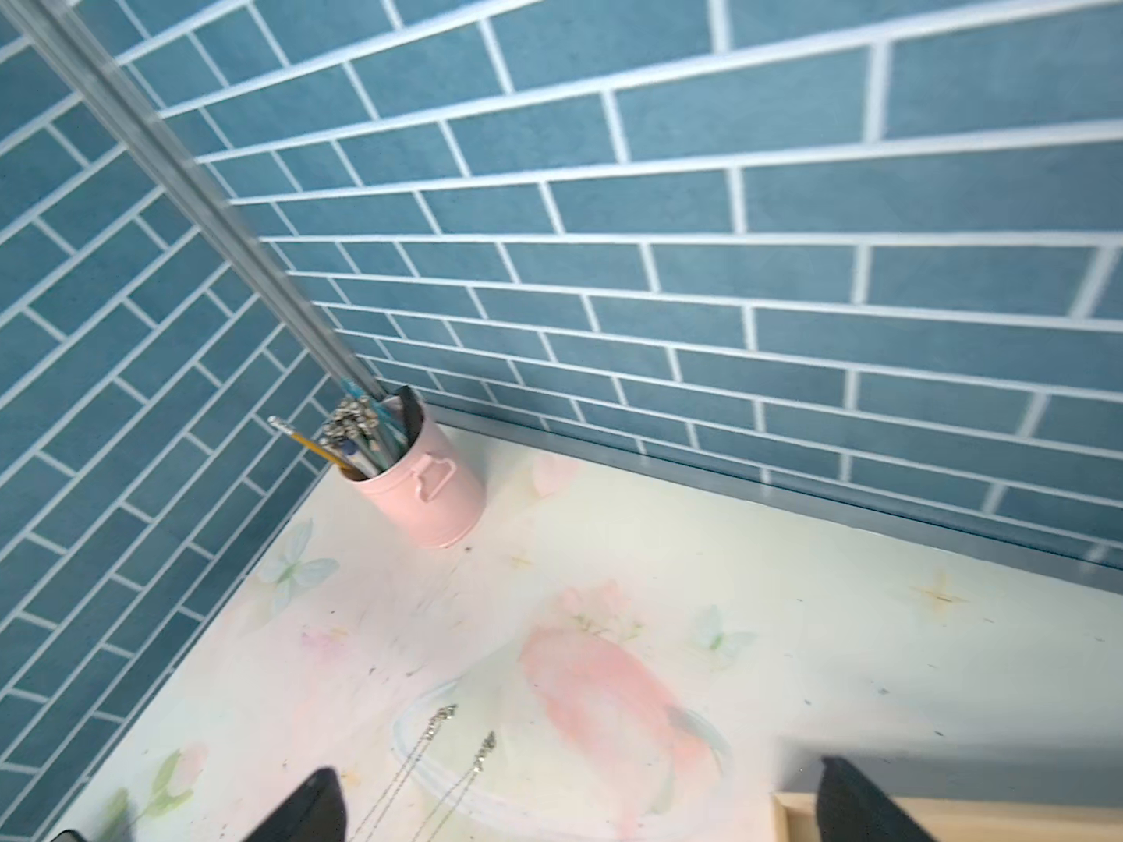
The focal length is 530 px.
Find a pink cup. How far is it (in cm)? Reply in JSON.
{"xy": [426, 492], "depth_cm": 47.7}
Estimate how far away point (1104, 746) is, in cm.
29.6
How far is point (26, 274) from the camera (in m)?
0.462
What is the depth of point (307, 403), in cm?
69.8
